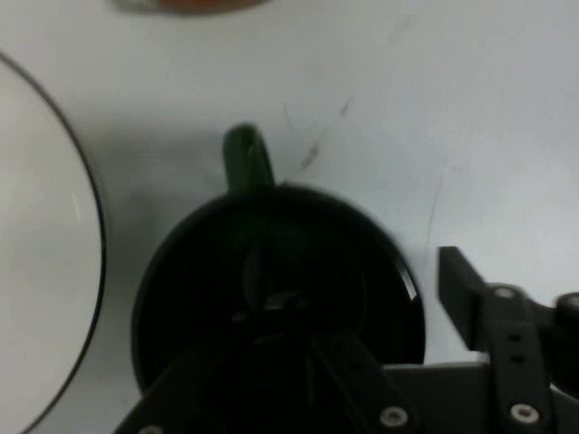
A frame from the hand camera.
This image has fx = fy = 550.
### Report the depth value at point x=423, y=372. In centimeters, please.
11.7

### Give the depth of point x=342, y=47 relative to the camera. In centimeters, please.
23.7

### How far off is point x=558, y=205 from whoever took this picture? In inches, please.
9.3

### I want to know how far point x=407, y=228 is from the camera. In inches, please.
9.4

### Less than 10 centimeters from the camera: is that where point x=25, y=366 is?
no

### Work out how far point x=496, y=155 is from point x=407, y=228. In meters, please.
0.049

